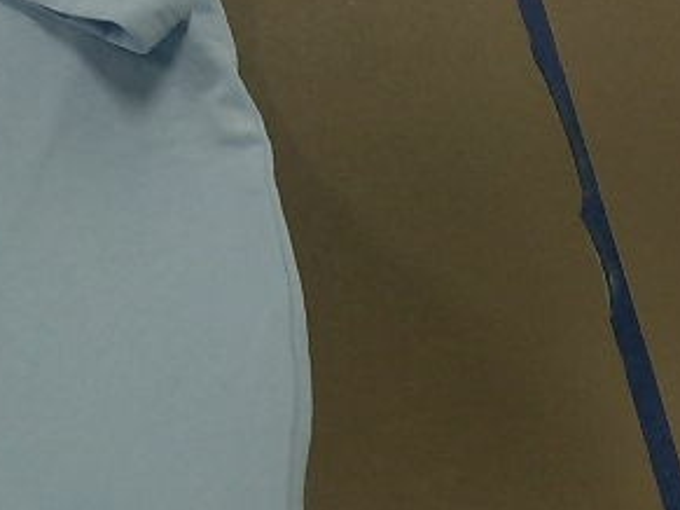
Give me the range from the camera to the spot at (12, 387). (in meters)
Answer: 0.400m.
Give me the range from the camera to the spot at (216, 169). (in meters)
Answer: 0.420m.
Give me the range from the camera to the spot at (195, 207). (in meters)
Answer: 0.417m.
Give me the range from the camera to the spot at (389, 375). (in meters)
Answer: 0.410m.
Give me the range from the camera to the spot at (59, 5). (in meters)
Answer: 0.429m.
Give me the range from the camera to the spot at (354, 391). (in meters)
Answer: 0.408m.
